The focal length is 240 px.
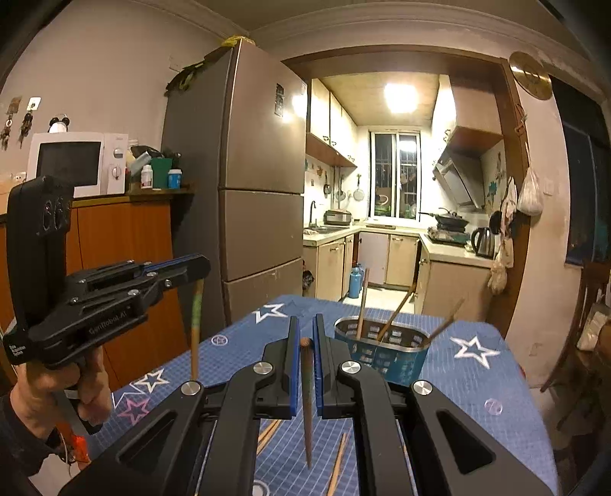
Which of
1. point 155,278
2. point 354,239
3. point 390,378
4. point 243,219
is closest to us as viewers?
point 155,278

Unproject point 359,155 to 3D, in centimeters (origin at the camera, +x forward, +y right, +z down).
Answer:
(313.7, 81.2, -152.8)

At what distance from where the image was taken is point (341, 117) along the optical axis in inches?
92.79

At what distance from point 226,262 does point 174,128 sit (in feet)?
2.57

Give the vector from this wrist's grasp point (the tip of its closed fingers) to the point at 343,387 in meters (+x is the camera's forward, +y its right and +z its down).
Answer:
(-0.055, 0.013, 0.009)

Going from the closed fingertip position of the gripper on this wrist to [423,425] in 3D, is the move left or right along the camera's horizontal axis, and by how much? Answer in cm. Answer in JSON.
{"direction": "right", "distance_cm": 3.4}

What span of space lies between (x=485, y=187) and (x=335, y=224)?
196.2 centimetres

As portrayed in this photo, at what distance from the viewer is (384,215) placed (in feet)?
10.89

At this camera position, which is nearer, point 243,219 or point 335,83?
point 243,219

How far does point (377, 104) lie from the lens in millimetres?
2237

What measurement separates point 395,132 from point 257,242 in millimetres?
3056

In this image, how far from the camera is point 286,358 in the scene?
0.09 m

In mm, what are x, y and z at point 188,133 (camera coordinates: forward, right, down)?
(868, -529, -579)

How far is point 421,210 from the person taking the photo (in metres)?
3.03

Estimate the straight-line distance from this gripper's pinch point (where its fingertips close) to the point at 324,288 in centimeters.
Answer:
181.4

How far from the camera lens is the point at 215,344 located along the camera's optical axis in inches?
20.33

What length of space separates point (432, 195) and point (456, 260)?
1.99 metres

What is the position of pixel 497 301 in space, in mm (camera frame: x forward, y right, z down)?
(1106, 1231, 262)

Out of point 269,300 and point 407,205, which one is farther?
point 407,205

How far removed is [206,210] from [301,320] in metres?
0.56

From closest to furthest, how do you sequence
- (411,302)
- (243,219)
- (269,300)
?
(243,219), (269,300), (411,302)

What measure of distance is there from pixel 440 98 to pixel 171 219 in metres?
2.33

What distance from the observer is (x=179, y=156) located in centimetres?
91.5

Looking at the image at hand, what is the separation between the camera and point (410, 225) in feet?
10.16

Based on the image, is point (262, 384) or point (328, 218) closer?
point (262, 384)

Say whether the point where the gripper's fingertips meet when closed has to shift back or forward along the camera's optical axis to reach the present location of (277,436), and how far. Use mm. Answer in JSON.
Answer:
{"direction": "forward", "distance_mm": 146}

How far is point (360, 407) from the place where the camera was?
6.1cm
